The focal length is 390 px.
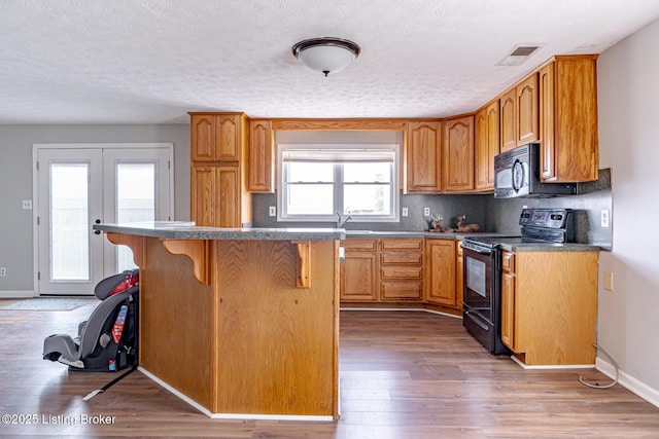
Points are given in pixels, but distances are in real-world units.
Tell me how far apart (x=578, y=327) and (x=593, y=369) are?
0.30 metres

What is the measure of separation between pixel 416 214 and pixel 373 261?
3.12 feet

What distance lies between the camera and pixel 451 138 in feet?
14.4

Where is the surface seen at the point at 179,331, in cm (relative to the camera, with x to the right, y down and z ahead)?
(-87, 65, 224)

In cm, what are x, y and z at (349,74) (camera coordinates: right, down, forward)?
(16, -115, 306)

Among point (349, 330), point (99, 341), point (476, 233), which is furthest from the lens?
point (476, 233)

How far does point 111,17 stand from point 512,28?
2331 millimetres

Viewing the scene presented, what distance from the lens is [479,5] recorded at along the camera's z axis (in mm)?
2049

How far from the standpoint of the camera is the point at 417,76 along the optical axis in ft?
10.2

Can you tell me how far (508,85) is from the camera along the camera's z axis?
334 centimetres

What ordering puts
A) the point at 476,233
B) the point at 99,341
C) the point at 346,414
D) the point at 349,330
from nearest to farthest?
1. the point at 346,414
2. the point at 99,341
3. the point at 349,330
4. the point at 476,233

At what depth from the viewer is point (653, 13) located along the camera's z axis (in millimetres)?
2150

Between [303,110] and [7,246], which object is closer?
[303,110]

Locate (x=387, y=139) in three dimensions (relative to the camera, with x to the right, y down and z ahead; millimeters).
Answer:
(718, -991, 4758)

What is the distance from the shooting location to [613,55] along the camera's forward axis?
8.40ft

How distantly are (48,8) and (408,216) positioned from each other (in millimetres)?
3867

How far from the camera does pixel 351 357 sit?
2895 millimetres

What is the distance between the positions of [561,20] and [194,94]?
2.91 meters

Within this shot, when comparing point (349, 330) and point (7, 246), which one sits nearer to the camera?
point (349, 330)

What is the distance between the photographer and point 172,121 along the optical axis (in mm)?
4707

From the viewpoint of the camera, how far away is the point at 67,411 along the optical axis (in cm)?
209

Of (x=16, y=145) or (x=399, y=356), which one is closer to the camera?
(x=399, y=356)

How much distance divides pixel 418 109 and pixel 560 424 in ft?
10.0
